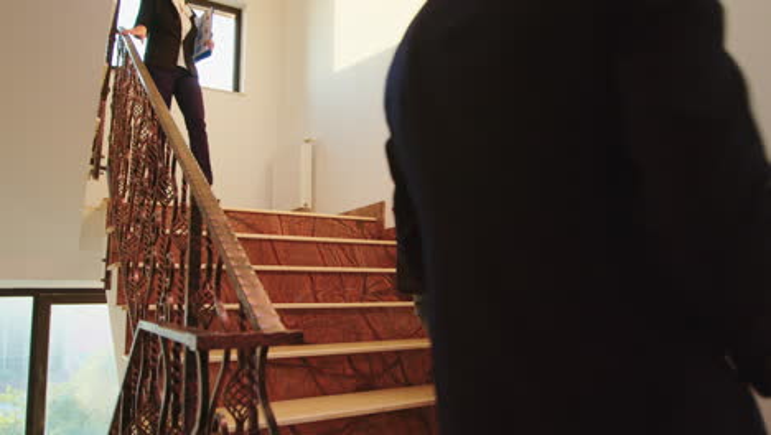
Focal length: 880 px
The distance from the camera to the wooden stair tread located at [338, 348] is 13.6 ft.
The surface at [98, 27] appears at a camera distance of 16.1 ft.
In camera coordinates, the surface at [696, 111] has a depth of 6.9 ft.
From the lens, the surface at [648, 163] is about 6.9 ft away.
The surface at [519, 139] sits 7.2 ft from the camera.
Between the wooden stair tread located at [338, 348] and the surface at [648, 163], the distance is 7.6 ft.
